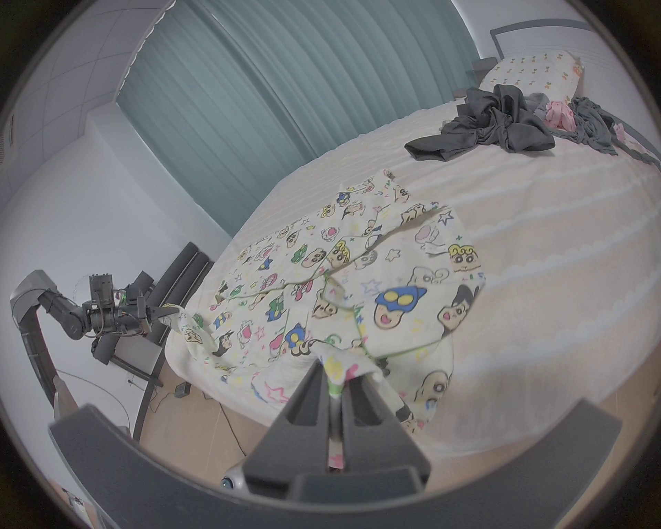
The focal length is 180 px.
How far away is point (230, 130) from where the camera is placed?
130.8 centimetres

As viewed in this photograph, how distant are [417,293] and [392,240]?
0.364 feet

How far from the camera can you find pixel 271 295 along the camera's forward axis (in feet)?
1.003

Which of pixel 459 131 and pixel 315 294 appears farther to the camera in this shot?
pixel 459 131

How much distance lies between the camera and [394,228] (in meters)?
0.249

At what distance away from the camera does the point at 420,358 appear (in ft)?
0.445

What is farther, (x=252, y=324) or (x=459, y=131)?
(x=459, y=131)

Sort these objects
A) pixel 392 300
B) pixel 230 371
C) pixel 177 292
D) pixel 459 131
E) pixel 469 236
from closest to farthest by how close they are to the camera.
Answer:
pixel 392 300 → pixel 469 236 → pixel 230 371 → pixel 459 131 → pixel 177 292

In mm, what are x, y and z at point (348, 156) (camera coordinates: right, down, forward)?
(90, -510, 760)

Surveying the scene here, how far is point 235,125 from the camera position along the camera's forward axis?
127.4 centimetres

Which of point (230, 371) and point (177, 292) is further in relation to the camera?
point (177, 292)

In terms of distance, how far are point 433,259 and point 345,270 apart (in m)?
0.124

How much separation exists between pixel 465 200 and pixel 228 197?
231.1 centimetres

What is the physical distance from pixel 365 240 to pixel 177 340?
25.32 inches

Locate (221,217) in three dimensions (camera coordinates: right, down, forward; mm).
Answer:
(-1457, -639, 2127)

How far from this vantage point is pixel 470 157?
283mm

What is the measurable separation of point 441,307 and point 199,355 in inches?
15.88

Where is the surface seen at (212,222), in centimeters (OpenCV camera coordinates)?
(-162.8, -59.1, 215.5)

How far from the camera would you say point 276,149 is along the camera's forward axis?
1441 millimetres

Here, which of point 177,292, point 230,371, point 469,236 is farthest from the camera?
point 177,292

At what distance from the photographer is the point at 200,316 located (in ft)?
1.309

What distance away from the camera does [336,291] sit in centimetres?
23.2

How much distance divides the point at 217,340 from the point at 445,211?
46.9 cm
